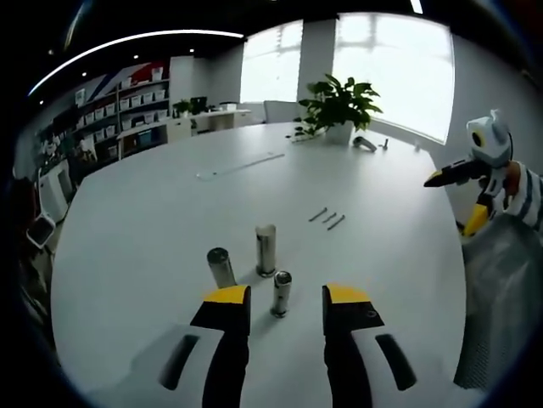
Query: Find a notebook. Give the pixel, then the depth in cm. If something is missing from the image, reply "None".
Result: None
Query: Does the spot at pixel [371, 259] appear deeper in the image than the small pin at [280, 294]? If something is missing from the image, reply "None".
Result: yes
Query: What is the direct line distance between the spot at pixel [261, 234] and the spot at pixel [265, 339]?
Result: roughly 10.4 cm
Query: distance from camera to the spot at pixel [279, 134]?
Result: I'd estimate 89.6 cm.
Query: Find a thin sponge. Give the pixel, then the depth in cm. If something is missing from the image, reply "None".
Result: None
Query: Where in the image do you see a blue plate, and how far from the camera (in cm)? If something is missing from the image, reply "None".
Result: None
